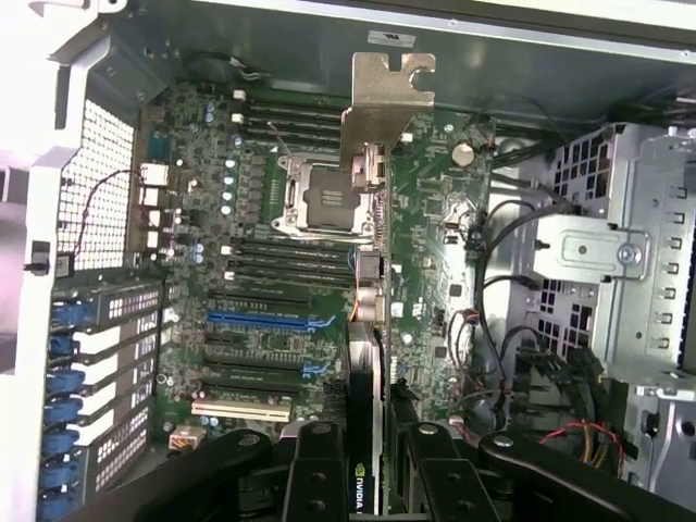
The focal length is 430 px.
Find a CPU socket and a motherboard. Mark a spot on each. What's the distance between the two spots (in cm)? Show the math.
CPU socket: at (322, 209), depth ~ 38.3 cm
Motherboard: at (264, 220), depth ~ 38.4 cm
Difference in the image plane ~ 5.3 cm
Depth difference = 38.4 - 38.3 = 0.1 cm
Straight-line distance = sqrt(difference in the image plane**2 + depth difference**2) = sqrt(5.3**2 + 0.1**2) = 5.3 cm
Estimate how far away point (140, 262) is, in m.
0.363
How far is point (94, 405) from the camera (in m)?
0.284
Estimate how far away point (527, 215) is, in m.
0.325
